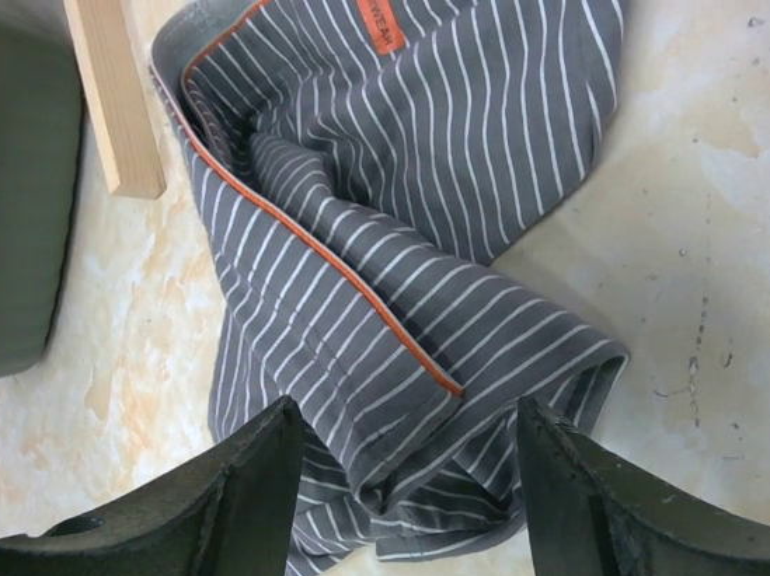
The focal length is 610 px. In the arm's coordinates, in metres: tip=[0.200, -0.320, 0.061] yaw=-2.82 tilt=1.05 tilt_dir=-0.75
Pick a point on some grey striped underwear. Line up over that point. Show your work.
Grey striped underwear: pixel (387, 125)
Going straight down, the gripper lands at: (419, 413)
Error right in the image: about -0.031 m
Error up in the image: about 0.085 m
Image right, in the arm's axes = (cos(yaw), sin(yaw)) = (cos(-2.82), sin(-2.82)) = (-0.949, -0.316)
Image up, in the arm's axes = (-sin(yaw), cos(yaw)) = (0.316, -0.949)
Move = error right * image right + error up * image up = -0.031 * (-0.949, -0.316) + 0.085 * (0.316, -0.949) = (0.056, -0.071) m
Goal = tip + move = (0.200, -0.320) + (0.056, -0.071) = (0.256, -0.391) m
Length of the move = sqrt(0.056^2 + (-0.071)^2) = 0.090 m
Lined up to begin with (within 0.02 m)? 0.090 >= 0.02, so no
